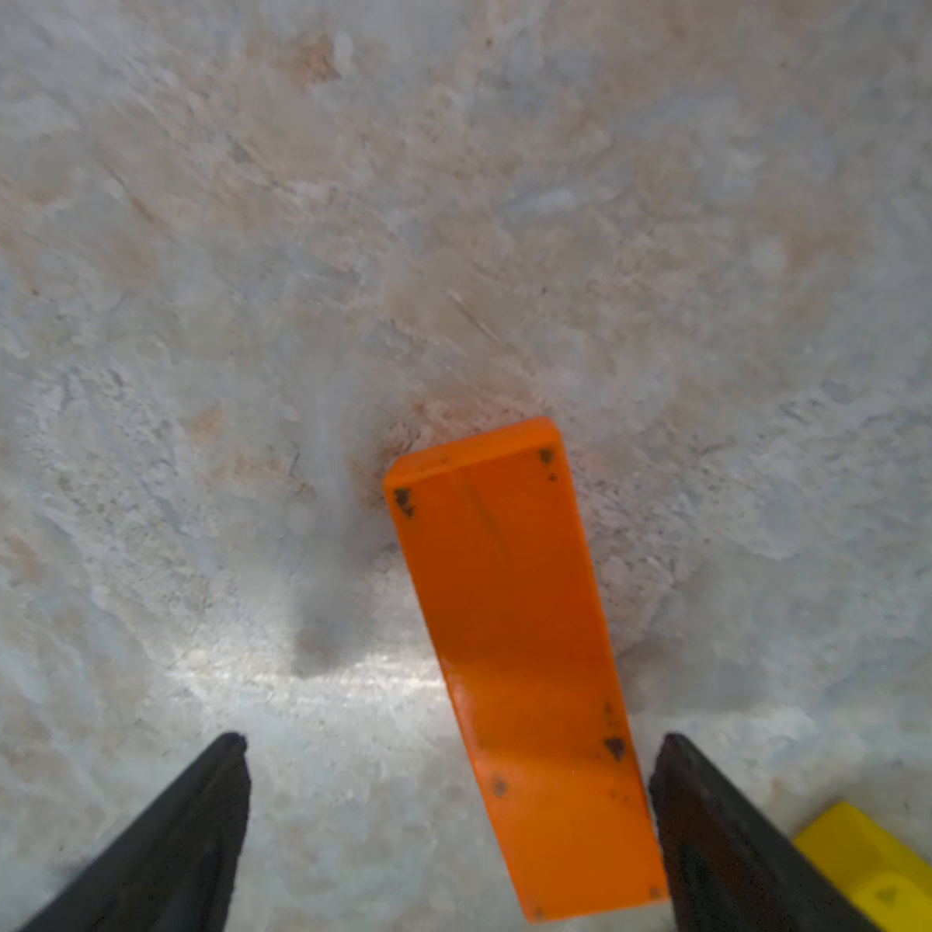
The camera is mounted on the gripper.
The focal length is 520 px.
How much more must the gripper move forward for its fingers to be level with the orange block @ (481, 496), in inches? Number only.
Answer:
0.4
How far do the fingertips need to slide left or right to match up with the yellow block @ (880, 875), in inches?
Answer:
3.0 to the right
which direction should the robot hand go, and how much, to face the orange block @ (481, 496) straight on
[inches]
Answer:
0.1 to the right, then 1.8 up
